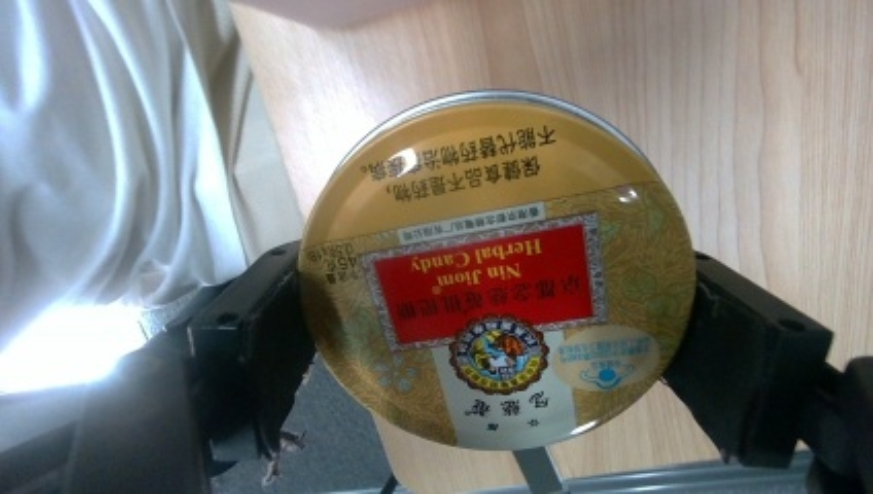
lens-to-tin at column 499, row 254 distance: 7.5 centimeters
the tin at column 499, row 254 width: 6.7 centimeters
